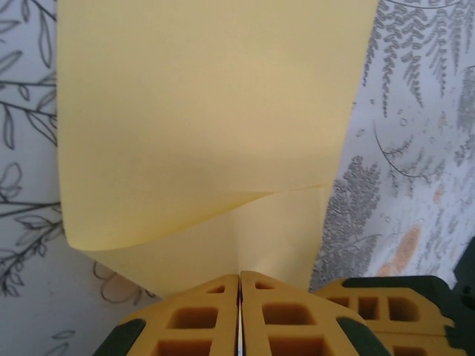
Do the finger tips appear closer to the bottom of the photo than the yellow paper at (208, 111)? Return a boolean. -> true
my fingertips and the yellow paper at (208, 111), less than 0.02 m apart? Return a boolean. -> false
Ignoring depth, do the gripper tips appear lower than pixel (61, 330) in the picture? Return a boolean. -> false
